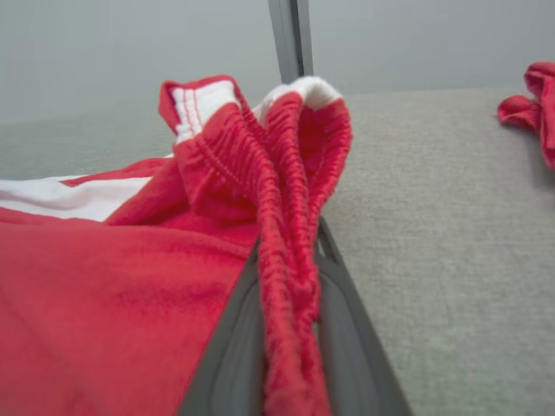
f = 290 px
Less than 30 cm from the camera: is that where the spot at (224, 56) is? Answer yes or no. no
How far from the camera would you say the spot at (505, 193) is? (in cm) about 14.5 cm
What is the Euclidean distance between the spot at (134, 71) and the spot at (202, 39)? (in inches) about 6.9 in
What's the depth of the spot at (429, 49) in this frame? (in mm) about 455 mm
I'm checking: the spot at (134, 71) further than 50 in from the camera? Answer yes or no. no
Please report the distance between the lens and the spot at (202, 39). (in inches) about 20.6 in
